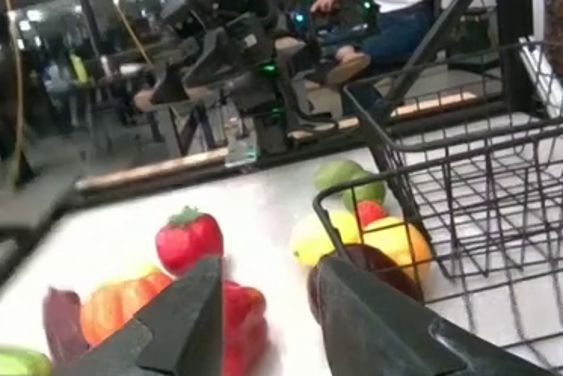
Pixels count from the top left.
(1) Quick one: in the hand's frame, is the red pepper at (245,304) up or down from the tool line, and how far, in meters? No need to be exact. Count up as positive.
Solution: -0.13
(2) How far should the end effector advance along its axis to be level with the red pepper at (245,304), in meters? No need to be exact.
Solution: 0.20
